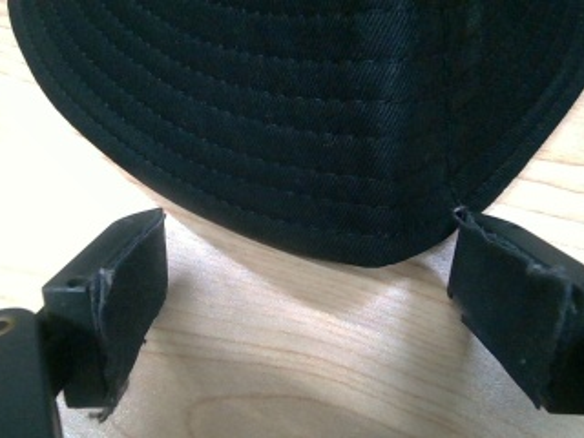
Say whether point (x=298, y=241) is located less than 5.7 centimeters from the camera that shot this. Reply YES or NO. NO
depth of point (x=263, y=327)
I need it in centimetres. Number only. 10.1
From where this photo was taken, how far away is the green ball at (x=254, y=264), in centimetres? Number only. not in the image
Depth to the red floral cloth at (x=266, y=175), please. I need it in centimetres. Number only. no red floral cloth in view
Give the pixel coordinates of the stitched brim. (x=322, y=128)
